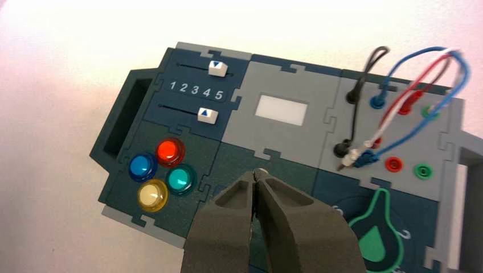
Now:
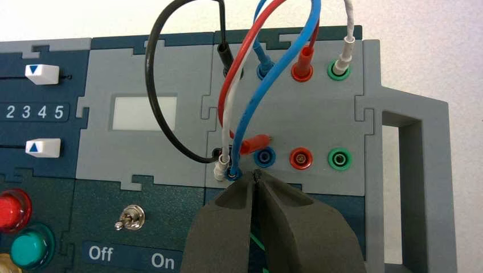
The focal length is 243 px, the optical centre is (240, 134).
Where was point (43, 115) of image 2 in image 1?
[207, 95]
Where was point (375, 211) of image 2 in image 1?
[446, 214]
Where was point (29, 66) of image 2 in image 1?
[213, 62]
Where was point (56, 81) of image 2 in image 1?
[223, 75]
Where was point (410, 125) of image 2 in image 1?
[477, 164]
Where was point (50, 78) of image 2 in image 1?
[222, 72]
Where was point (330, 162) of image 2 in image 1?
[416, 172]
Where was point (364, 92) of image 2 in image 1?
[448, 131]
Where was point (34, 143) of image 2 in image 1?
[205, 110]
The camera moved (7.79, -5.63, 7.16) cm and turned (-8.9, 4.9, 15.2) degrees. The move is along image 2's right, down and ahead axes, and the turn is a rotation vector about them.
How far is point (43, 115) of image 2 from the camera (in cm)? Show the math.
Match in image 1: (207, 95)
Lens distortion: small
Corrected for the turn = (207, 95) rotated by (8.9, -4.9, -15.2) degrees = (169, 68)
Shift in x = 169 - 43 = 126 px
Pixels from centre = 169 - 240 = -71 px
Depth = (focal length * move right - pixels from centre * move ahead) / shift = (243 * 7.79 - (-71) * 7.16) / 126 = (1892.97 - (-508.36)) / 126 = 2401.33 / 126 = 19.1 cm
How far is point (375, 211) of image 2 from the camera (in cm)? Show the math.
Match in image 1: (446, 214)
Lens distortion: small
Corrected for the turn = (446, 214) rotated by (8.9, -4.9, -15.2) degrees = (417, 122)
Shift in y = 122 - 211 = -89 px
Pixels from centre = 122 - 134 = -12 px
Depth = (focal length * move down - pixels from centre * move ahead) / shift = (243 * (-5.63) - (-12) * 7.16) / (-89) = (-1368.09 - (-85.92)) / (-89) = -1282.17 / (-89) = 14.4 cm
